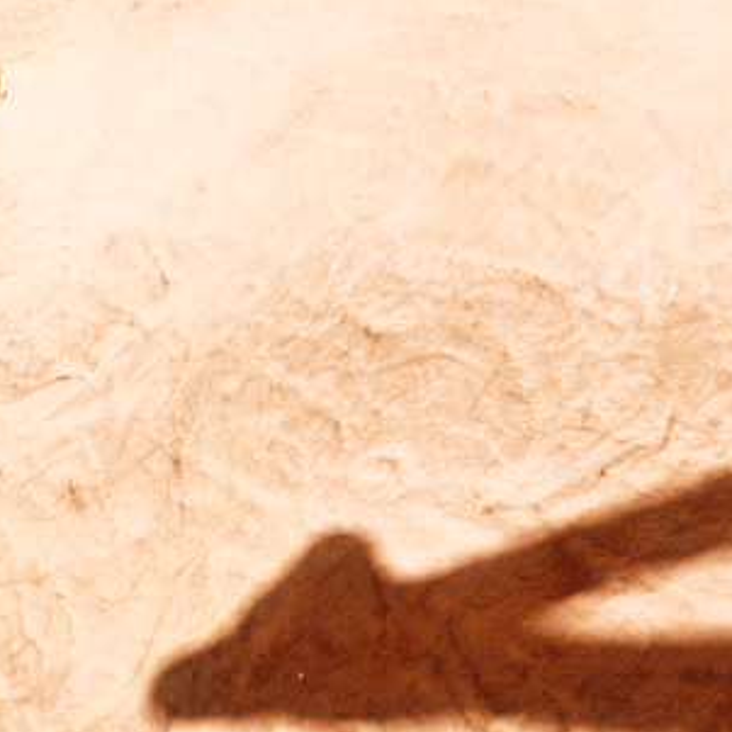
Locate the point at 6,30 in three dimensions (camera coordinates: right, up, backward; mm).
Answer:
(-2302, 2079, -5132)

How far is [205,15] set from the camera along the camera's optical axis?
4.10 meters

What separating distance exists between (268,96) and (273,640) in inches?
92.5

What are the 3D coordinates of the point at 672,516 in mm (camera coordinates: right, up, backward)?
(655, -342, -1778)

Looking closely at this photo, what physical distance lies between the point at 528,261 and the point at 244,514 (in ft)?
3.50

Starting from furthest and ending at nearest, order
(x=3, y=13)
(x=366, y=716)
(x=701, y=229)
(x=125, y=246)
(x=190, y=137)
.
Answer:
1. (x=3, y=13)
2. (x=190, y=137)
3. (x=125, y=246)
4. (x=701, y=229)
5. (x=366, y=716)

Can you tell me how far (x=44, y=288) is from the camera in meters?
3.26

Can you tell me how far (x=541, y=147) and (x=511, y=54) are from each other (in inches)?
19.2

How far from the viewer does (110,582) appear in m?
2.19

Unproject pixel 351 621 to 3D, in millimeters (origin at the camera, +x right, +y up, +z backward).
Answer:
(-36, -636, -1868)

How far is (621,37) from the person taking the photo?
9.17ft

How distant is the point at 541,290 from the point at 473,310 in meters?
0.18

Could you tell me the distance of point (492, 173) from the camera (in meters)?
2.64

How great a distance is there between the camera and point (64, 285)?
321cm

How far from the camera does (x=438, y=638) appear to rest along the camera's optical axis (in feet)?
5.78

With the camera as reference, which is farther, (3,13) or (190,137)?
(3,13)

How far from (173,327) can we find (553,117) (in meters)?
1.38

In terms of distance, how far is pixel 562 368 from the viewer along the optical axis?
211cm

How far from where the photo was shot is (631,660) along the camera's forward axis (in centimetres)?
160

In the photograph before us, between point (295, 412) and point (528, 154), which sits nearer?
point (295, 412)

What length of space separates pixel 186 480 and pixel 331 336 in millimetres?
633

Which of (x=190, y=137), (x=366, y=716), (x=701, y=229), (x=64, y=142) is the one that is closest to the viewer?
(x=366, y=716)

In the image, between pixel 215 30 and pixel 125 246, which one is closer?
pixel 125 246
